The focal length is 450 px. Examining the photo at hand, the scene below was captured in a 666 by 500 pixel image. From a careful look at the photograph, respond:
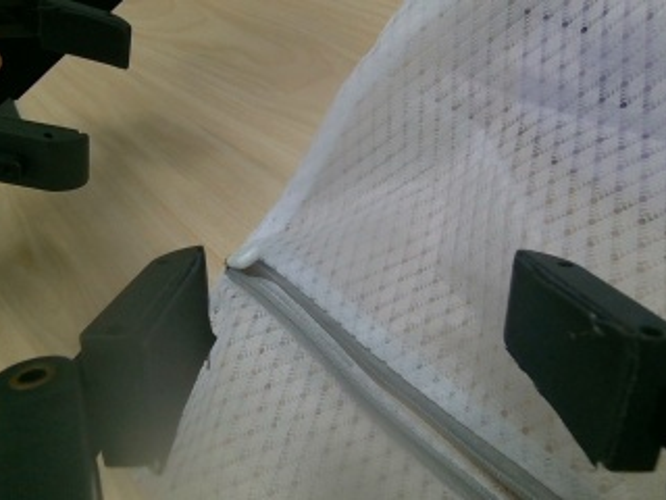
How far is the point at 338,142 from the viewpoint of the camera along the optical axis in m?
0.183

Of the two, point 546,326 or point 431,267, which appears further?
point 431,267

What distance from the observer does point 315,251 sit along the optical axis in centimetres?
18.7

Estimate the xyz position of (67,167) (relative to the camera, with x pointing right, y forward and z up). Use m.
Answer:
(-0.094, 0.155, 0.029)

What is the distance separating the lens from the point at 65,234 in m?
0.250

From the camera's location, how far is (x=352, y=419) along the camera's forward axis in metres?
0.152

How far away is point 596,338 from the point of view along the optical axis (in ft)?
0.238

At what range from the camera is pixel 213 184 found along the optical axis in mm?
226

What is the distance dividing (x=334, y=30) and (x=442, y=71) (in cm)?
10.0

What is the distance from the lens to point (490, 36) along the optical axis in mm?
167

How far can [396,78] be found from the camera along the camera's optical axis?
0.174 meters

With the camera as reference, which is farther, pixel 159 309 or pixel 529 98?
pixel 529 98

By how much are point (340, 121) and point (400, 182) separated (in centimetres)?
3.4

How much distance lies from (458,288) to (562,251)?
3.4cm

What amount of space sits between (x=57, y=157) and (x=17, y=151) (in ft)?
0.039

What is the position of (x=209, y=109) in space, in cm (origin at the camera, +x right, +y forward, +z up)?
(-7.0, 25.4, 8.0)

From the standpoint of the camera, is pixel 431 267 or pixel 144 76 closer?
pixel 431 267

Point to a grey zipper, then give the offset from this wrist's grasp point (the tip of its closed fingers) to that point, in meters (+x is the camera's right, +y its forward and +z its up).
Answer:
[367,365], offset (0.007, 0.045, -0.032)
